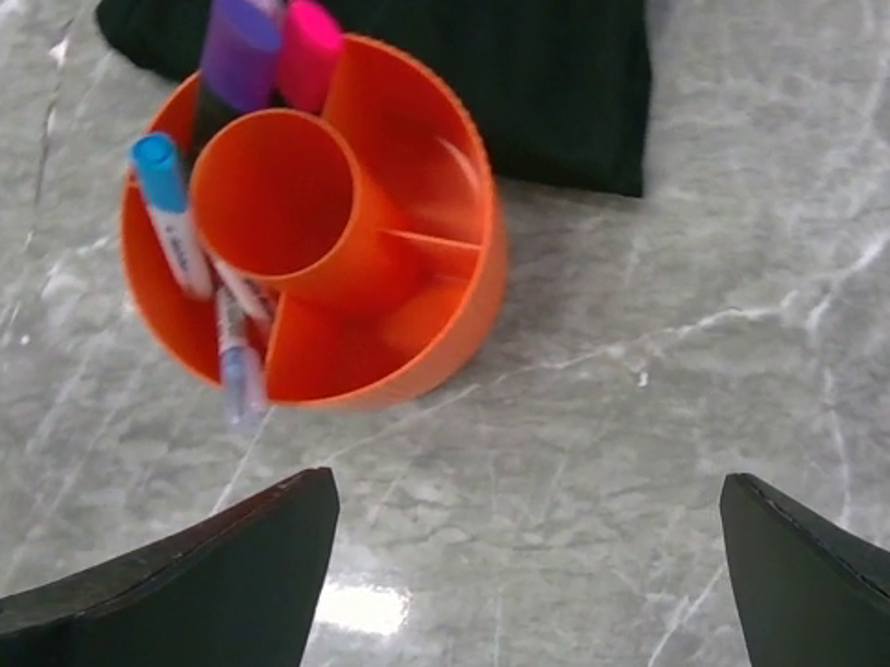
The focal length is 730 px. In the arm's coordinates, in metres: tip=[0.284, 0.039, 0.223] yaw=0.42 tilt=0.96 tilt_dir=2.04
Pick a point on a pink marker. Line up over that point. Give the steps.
Pink marker: pixel (311, 34)
Going straight down, the gripper lands at: (578, 473)
Gap right in the image ≈ -0.091 m
Gap up in the image ≈ 0.162 m
Image right, in the arm's axes = (cos(yaw), sin(yaw)) = (cos(0.42), sin(0.42)) = (0.913, 0.408)
Image up, in the arm's axes = (-sin(yaw), cos(yaw)) = (-0.408, 0.913)
Move = gap right × image right + gap up × image up = -0.091 × (0.913, 0.408) + 0.162 × (-0.408, 0.913) = (-0.149, 0.111) m
Goal = tip + move = (0.284, 0.039) + (-0.149, 0.111) = (0.135, 0.150) m
Length of the move = √((-0.149)² + 0.111²) = 0.186 m
Lined up before moving (within 0.02 m)? 0.186 ≥ 0.02, so no
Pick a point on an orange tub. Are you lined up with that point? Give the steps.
Orange tub: pixel (360, 209)
Going straight down, the gripper lands at: (578, 473)
Gap right in the image ≈ -0.070 m
Gap up in the image ≈ 0.094 m
Image right, in the arm's axes = (cos(yaw), sin(yaw)) = (cos(0.42), sin(0.42)) = (0.913, 0.408)
Image up, in the arm's axes = (-sin(yaw), cos(yaw)) = (-0.408, 0.913)
Move = gap right × image right + gap up × image up = -0.070 × (0.913, 0.408) + 0.094 × (-0.408, 0.913) = (-0.102, 0.057) m
Goal = tip + move = (0.284, 0.039) + (-0.102, 0.057) = (0.182, 0.096) m
Length of the move = √((-0.102)² + 0.057²) = 0.117 m
Lined up (within 0.02 m)? 0.117 ≥ 0.02, so no
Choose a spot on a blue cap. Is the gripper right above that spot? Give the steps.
Blue cap: pixel (156, 152)
Going straight down, the gripper lands at: (578, 473)
Gap right in the image ≈ -0.117 m
Gap up in the image ≈ 0.097 m
Image right, in the arm's axes = (cos(yaw), sin(yaw)) = (cos(0.42), sin(0.42)) = (0.913, 0.408)
Image up, in the arm's axes = (-sin(yaw), cos(yaw)) = (-0.408, 0.913)
Move = gap right × image right + gap up × image up = -0.117 × (0.913, 0.408) + 0.097 × (-0.408, 0.913) = (-0.146, 0.041) m
Goal = tip + move = (0.284, 0.039) + (-0.146, 0.041) = (0.138, 0.080) m
Length of the move = √((-0.146)² + 0.041²) = 0.152 m
Lined up (within 0.02 m)? 0.152 ≥ 0.02, so no
